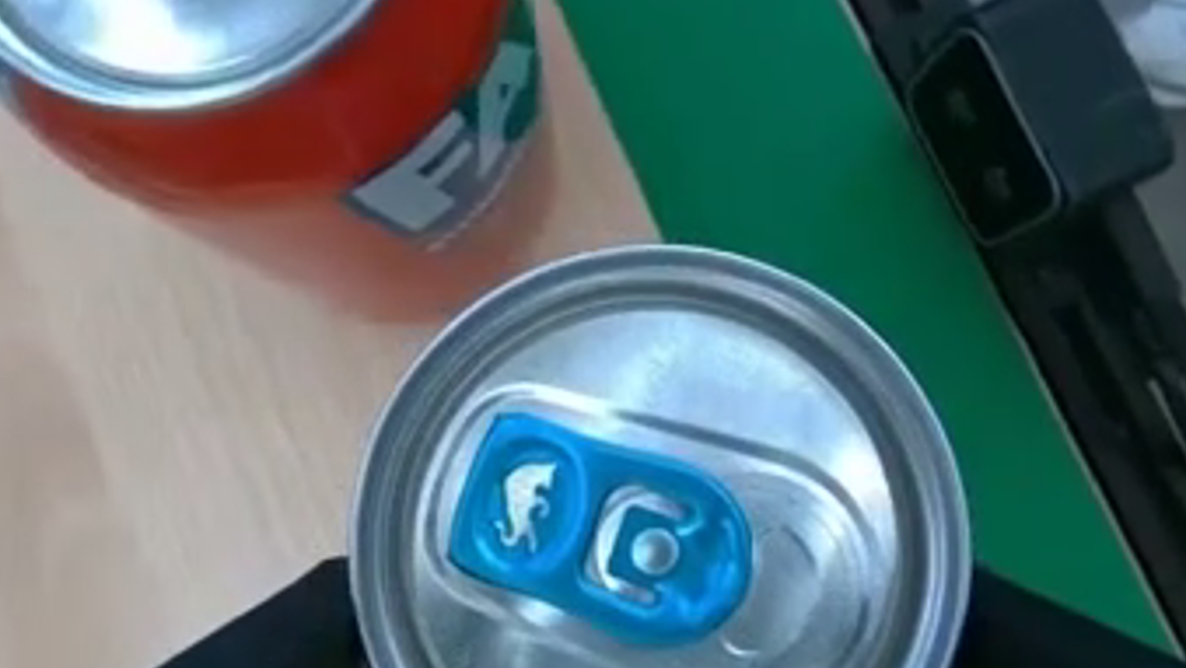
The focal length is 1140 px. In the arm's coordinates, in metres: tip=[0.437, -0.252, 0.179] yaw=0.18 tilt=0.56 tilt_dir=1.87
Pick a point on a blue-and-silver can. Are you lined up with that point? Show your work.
Blue-and-silver can: pixel (662, 547)
Going straight down, the gripper lands at: (649, 612)
Gap right in the image ≈ 0.001 m
Gap up in the image ≈ 0.005 m
Image right, in the arm's axes = (cos(yaw), sin(yaw)) = (cos(0.18), sin(0.18)) = (0.984, 0.179)
Image up, in the arm's axes = (-sin(yaw), cos(yaw)) = (-0.179, 0.984)
Move = gap right · image right + gap up · image up = 0.001 · (0.984, 0.179) + 0.005 · (-0.179, 0.984) = (0.000, 0.005) m
New position = tip + move = (0.437, -0.252) + (0.000, 0.005) = (0.437, -0.247) m
Length of the move = √(0.000² + 0.005²) = 0.005 m
Lined up (within 0.02 m)? 0.005 < 0.02, so yes
